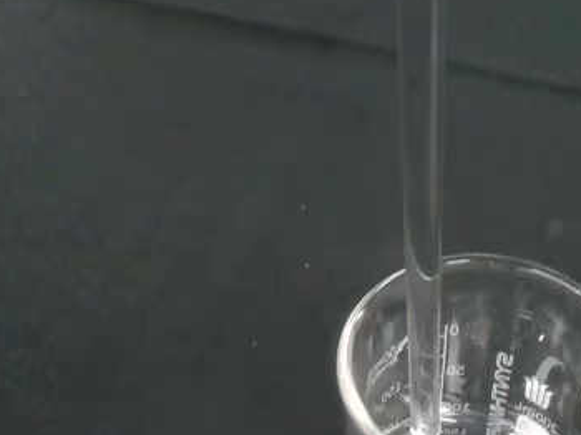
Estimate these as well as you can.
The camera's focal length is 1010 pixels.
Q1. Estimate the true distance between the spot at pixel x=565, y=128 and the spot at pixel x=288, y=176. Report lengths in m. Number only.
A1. 0.121

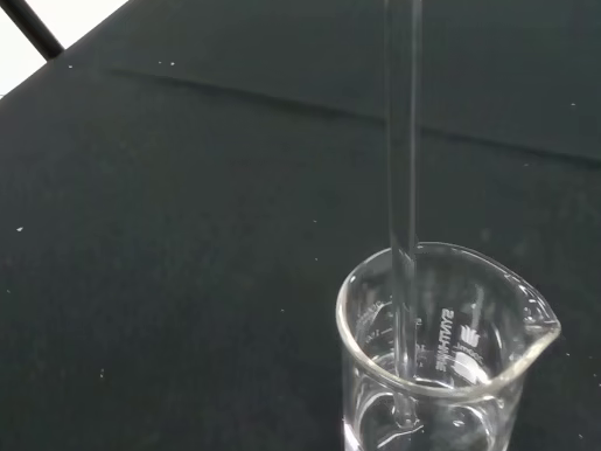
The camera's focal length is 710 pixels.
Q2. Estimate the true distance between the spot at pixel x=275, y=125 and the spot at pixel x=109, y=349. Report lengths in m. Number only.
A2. 0.205

